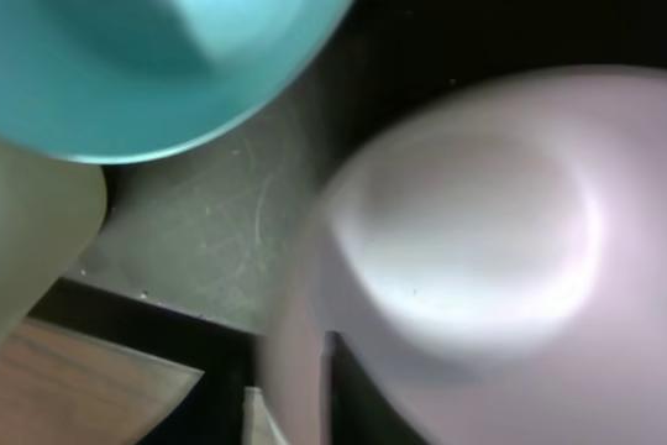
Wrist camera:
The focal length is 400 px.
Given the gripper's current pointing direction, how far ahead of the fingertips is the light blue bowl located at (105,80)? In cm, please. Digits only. 4.9
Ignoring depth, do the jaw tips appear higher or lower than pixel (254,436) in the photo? higher
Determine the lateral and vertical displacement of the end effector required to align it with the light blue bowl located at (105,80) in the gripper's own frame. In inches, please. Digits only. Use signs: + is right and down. -2.0, -2.4
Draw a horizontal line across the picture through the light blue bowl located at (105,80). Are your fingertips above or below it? below
